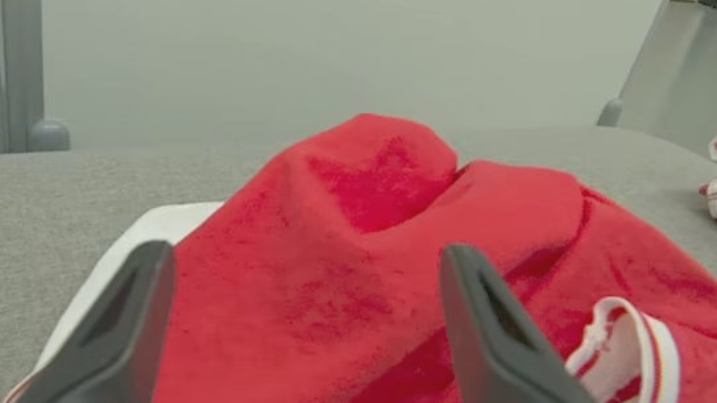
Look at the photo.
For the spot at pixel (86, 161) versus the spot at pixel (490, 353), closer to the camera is the spot at pixel (490, 353).
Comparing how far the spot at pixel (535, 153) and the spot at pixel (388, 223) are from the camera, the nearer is the spot at pixel (388, 223).
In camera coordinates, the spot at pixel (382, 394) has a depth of 6.7 inches.
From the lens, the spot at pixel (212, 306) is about 7.2 inches away.
